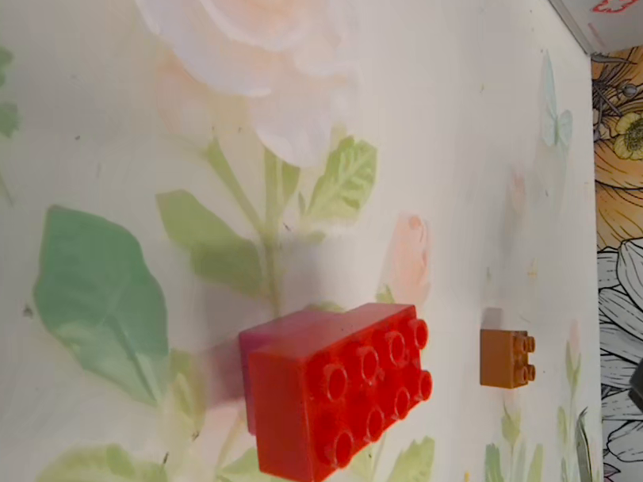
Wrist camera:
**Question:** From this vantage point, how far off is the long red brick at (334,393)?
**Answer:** 142 millimetres

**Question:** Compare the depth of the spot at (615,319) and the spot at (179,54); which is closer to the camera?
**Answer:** The spot at (179,54)

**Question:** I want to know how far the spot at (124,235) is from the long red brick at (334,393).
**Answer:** 67 millimetres

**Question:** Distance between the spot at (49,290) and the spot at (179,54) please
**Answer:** 73 millimetres

